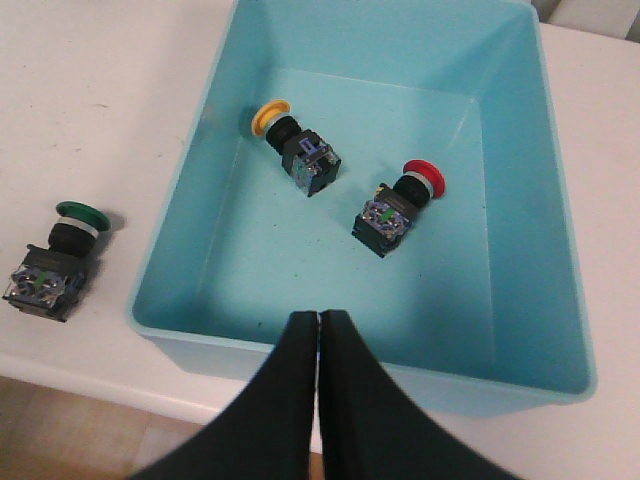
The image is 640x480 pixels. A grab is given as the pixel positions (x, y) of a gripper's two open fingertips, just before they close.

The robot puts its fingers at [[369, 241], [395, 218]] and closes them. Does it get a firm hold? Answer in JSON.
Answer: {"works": false, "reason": "too_narrow"}

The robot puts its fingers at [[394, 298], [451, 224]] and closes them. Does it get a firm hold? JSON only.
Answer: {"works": false, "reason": "misses"}

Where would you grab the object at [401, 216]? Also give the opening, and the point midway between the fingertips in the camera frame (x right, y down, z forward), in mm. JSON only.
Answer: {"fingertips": [[354, 206], [411, 251]], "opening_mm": 58, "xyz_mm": [52, 0, 387]}

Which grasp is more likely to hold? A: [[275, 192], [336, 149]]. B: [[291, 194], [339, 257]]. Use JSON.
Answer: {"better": "A", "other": "slips"}

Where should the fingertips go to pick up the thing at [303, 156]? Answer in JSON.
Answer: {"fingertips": [[295, 132], [323, 217]]}

